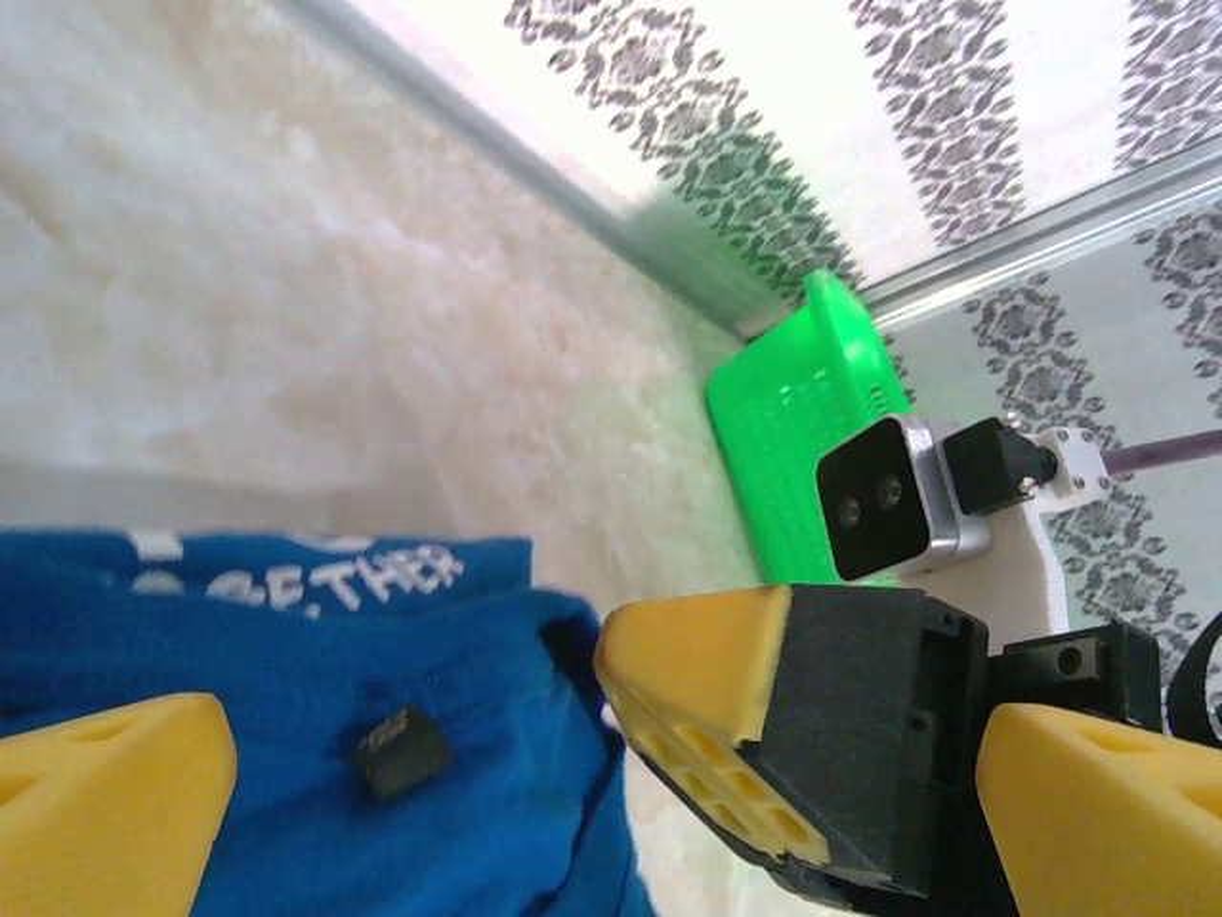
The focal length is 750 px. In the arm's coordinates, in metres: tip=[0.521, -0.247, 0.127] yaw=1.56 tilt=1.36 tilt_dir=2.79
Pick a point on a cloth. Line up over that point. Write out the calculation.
Cloth: at (289, 660)
Where the gripper would land: (122, 850)
Offset right in the picture ≈ -0.003 m
Offset up in the picture ≈ 0.027 m
Picture right, in the arm's axes = (cos(yaw), sin(yaw)) = (cos(1.56), sin(1.56)) = (0.011, 1.000)
Picture up, in the arm's axes = (-sin(yaw), cos(yaw)) = (-1.000, 0.011)
Move = offset right * picture right + offset up * picture up = -0.003 * (0.011, 1.000) + 0.027 * (-1.000, 0.011) = (-0.027, -0.003) m
New position = tip + move = (0.521, -0.247) + (-0.027, -0.003) = (0.494, -0.250) m
Length of the move = sqrt((-0.027)^2 + (-0.003)^2) = 0.027 m
Lined up to begin with (within 0.02 m)? 0.027 >= 0.02, so no
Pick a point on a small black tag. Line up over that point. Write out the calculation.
Small black tag: at (401, 749)
Where the gripper would land: (122, 850)
Offset right in the picture ≈ 0.017 m
Offset up in the picture ≈ 0.015 m
Picture right, in the arm's axes = (cos(yaw), sin(yaw)) = (cos(1.56), sin(1.56)) = (0.011, 1.000)
Picture up, in the arm's axes = (-sin(yaw), cos(yaw)) = (-1.000, 0.011)
Move = offset right * picture right + offset up * picture up = 0.017 * (0.011, 1.000) + 0.015 * (-1.000, 0.011) = (-0.015, 0.017) m
New position = tip + move = (0.521, -0.247) + (-0.015, 0.017) = (0.506, -0.230) m
Length of the move = sqrt((-0.015)^2 + 0.017^2) = 0.023 m
Lined up to begin with (within 0.02 m)? 0.023 >= 0.02, so no
